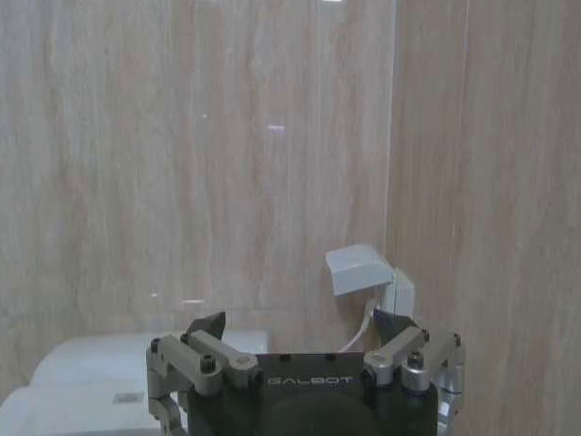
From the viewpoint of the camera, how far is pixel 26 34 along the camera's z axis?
627 mm

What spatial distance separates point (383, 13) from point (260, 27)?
0.263 m

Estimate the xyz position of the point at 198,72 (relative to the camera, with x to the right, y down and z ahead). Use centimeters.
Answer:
(-19.1, -22.6, 64.8)

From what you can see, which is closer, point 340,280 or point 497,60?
point 497,60

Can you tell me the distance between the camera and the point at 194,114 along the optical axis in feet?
2.152

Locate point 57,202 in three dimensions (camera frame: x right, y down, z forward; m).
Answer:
(-0.499, -0.025, 0.660)

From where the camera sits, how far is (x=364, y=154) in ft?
2.268

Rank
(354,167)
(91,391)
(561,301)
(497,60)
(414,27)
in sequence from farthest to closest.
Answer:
(354,167) > (414,27) > (91,391) > (497,60) > (561,301)

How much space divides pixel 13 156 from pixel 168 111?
333 mm

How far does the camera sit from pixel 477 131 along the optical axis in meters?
0.433

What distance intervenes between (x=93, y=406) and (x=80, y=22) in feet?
1.812

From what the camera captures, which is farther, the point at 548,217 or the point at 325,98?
the point at 325,98

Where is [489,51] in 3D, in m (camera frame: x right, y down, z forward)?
(0.264, -0.166, 0.414)

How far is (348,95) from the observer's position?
0.676 meters

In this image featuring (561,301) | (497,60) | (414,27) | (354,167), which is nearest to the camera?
(561,301)

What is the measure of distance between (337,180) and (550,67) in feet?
1.333

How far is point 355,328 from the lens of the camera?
0.734 meters

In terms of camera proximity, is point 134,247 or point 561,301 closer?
point 561,301

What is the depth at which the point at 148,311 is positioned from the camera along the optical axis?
2.291 feet

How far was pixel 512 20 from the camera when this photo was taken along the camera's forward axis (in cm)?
37.9

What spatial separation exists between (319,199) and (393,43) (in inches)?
11.74

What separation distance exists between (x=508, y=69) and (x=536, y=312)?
0.720ft

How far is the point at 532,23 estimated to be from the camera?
352mm
